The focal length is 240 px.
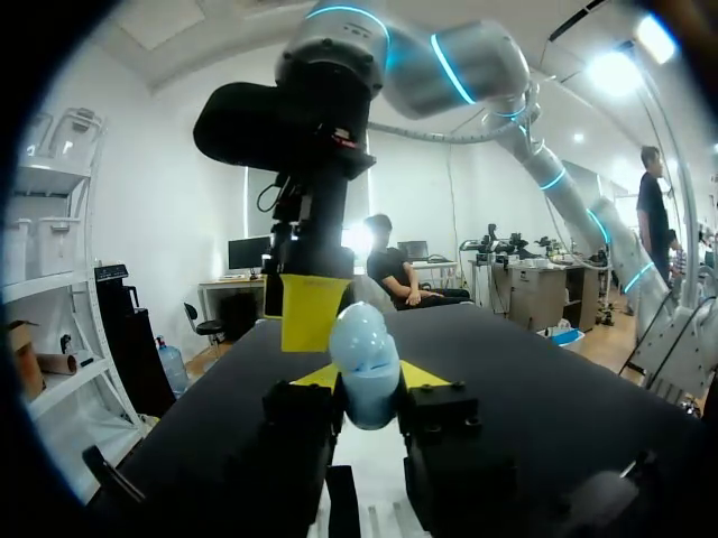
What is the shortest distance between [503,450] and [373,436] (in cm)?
13.7

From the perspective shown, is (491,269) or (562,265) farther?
(491,269)

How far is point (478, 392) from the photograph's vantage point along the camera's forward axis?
10.46 inches

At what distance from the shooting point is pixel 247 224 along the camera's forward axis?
2668 millimetres

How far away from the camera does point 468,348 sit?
1.338 ft

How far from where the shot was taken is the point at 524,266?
1.586 m

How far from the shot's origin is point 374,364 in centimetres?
8.6

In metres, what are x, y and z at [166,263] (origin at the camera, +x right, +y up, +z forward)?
(-1.765, 0.089, 1.487)

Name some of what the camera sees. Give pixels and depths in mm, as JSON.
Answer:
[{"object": "case", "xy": [366, 361], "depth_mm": 86}]

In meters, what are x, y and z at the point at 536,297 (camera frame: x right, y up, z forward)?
(1.234, -0.173, 1.420)

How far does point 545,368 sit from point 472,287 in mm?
2401

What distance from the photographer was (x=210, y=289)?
206.5 centimetres

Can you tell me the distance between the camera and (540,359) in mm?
308

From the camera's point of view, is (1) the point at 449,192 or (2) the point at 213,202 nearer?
(2) the point at 213,202

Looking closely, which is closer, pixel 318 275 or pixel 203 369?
pixel 318 275

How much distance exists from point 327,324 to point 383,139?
10.147 ft

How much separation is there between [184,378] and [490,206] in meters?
3.701

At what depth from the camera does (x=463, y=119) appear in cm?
235.0
